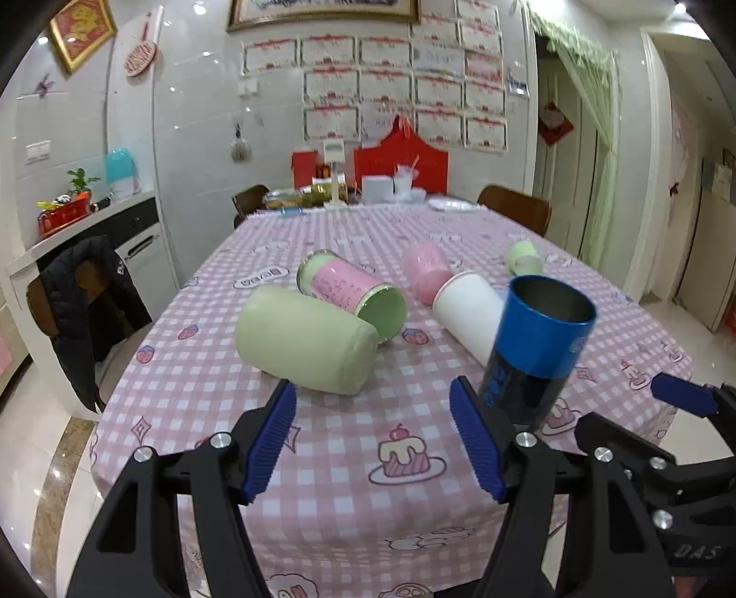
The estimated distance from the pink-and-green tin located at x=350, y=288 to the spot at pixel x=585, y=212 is two thousand four hundred twenty-two millimetres.
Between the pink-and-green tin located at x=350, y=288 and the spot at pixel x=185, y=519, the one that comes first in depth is the spot at pixel x=185, y=519.
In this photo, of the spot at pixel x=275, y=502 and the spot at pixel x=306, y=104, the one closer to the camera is the spot at pixel x=275, y=502.
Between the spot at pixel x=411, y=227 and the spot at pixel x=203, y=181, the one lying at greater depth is the spot at pixel x=203, y=181.
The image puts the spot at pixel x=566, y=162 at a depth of one thousand seven hundred forty-eight millimetres.
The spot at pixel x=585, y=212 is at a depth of one thousand seven hundred sixty-four millimetres.
